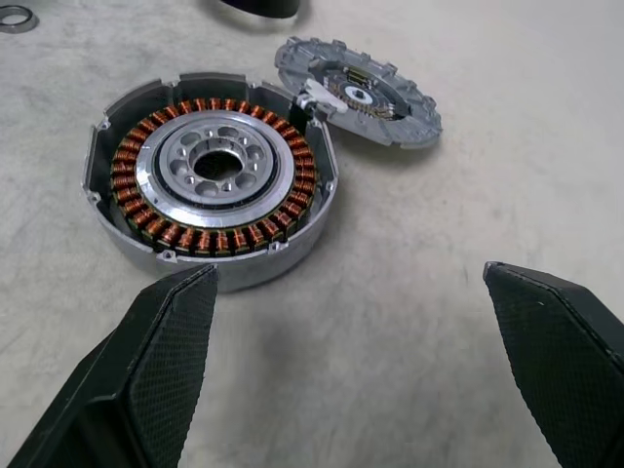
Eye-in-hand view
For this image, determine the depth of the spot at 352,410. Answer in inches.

~5.1 in

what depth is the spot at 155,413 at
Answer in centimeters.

~6.4 cm

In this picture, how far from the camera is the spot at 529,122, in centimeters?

~23.1 cm

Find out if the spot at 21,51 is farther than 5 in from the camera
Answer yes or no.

yes

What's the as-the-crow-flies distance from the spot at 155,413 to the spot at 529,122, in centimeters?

~25.2 cm

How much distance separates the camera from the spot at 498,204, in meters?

~0.190 m

